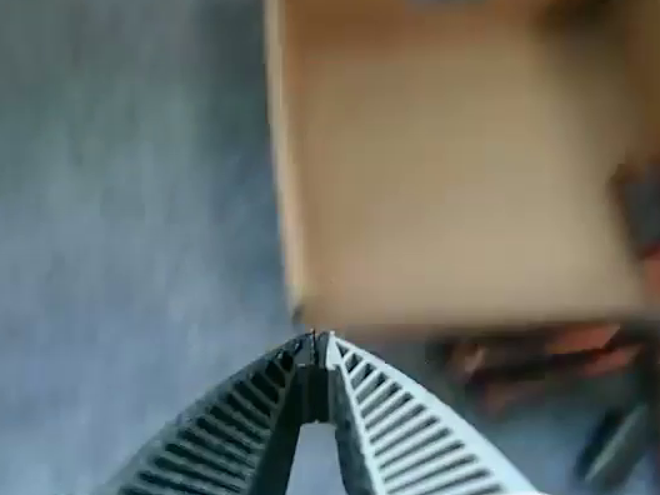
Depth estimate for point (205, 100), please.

approximately 26.5cm

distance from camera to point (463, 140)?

approximately 26.2cm

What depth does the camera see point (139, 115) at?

approximately 25.9cm

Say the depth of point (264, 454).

approximately 8.9cm

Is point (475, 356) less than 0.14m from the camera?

no

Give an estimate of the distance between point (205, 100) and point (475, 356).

approximately 16.6cm

